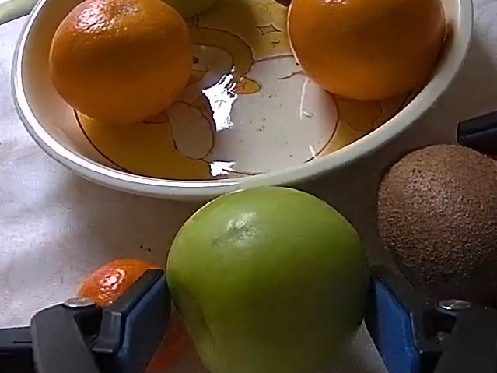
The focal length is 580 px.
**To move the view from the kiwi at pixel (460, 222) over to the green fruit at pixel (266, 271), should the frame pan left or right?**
left

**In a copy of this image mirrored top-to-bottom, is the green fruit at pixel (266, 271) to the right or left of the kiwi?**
left

